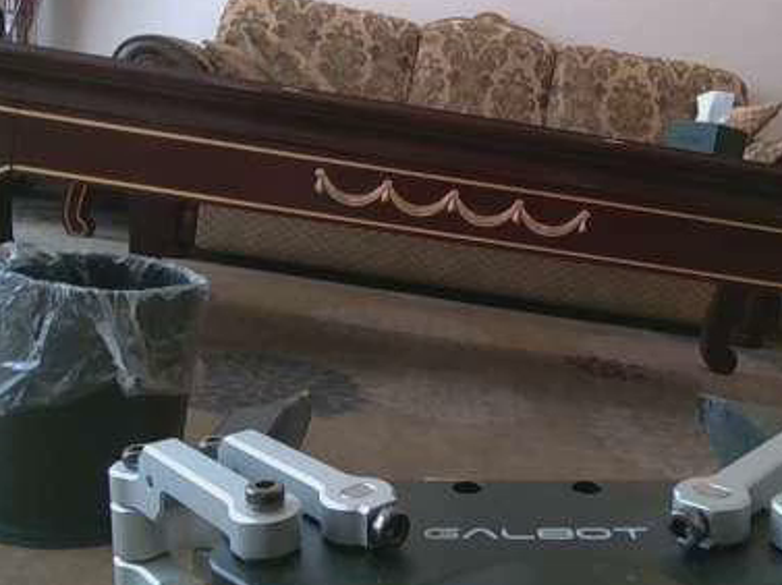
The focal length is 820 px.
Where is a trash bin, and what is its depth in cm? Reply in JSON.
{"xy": [73, 343], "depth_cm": 76.5}
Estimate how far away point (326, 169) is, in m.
1.329
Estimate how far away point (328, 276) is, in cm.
253.1
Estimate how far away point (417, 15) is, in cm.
336.0
